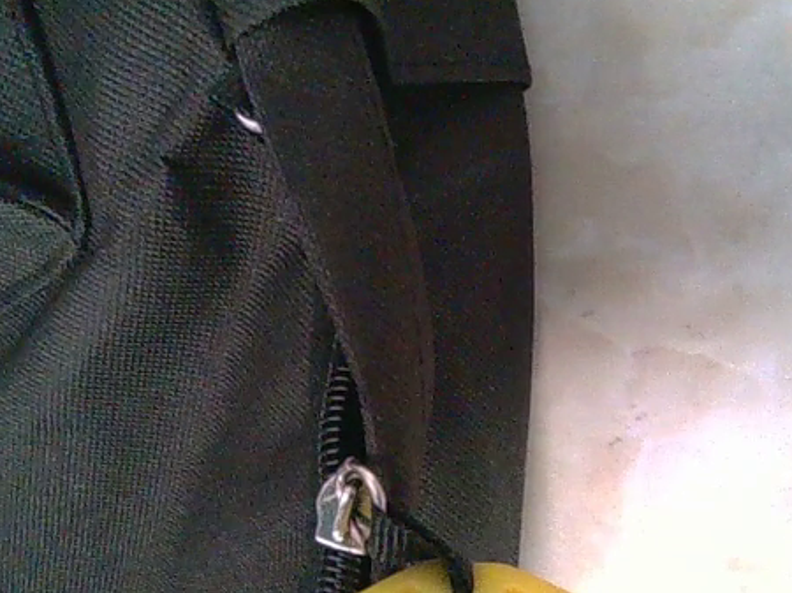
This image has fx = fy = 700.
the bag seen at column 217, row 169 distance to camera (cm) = 12
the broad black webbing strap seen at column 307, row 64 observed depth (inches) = 3
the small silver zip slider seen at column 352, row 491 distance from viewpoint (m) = 0.09
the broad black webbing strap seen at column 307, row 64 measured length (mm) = 65
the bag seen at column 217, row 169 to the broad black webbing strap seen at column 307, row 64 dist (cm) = 4
